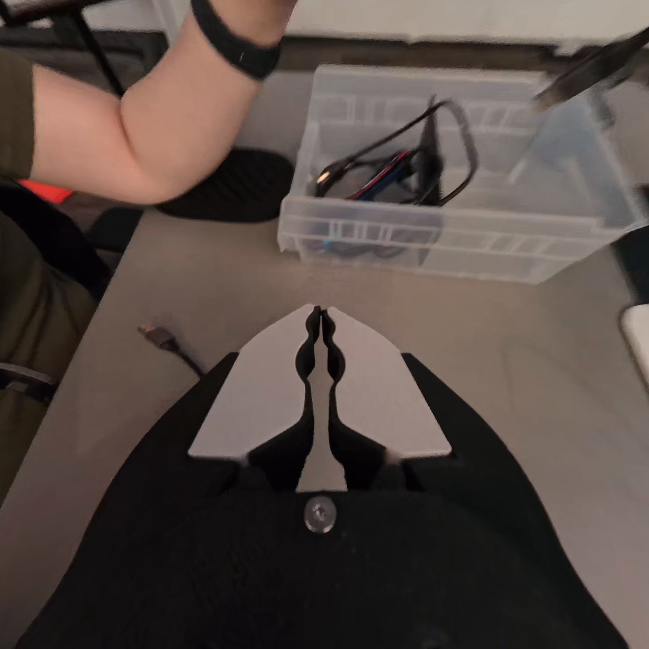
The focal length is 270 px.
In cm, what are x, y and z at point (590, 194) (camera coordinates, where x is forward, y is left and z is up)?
(25.0, -24.4, 12.0)

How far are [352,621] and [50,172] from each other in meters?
0.412

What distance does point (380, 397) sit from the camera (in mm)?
79

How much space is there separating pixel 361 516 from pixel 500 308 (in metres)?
0.304

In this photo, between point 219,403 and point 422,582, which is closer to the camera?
point 422,582

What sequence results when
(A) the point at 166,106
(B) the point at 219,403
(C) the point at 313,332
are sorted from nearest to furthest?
1. (B) the point at 219,403
2. (C) the point at 313,332
3. (A) the point at 166,106

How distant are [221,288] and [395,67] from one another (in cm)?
249.8

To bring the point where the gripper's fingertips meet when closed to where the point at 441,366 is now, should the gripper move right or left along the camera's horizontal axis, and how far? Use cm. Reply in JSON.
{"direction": "right", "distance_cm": 11.4}

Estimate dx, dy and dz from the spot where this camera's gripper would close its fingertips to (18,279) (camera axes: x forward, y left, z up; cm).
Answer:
(15.6, 33.7, 4.3)

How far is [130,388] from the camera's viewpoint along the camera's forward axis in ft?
0.852

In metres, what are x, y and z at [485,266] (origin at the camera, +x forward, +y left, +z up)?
(0.280, -0.166, 0.060)

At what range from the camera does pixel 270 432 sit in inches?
2.72

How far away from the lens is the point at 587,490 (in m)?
0.218

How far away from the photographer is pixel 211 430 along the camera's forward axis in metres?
0.070

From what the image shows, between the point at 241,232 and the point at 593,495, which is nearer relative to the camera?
the point at 593,495

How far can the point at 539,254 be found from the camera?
0.823 ft

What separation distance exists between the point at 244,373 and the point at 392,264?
247 mm

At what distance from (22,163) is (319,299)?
0.311 m

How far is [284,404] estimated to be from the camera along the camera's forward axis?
0.077m

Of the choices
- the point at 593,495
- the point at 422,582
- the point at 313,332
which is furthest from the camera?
the point at 593,495

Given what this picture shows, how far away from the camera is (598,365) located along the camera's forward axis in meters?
0.261

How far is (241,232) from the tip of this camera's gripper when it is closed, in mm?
245

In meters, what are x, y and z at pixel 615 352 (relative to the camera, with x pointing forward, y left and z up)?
(0.266, -0.284, -0.028)

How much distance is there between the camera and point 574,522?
0.210 m

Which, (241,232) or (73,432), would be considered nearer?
(73,432)

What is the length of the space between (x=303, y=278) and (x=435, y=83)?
0.264m

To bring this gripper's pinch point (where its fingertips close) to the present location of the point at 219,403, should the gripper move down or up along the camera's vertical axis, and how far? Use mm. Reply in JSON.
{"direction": "down", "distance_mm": 29}
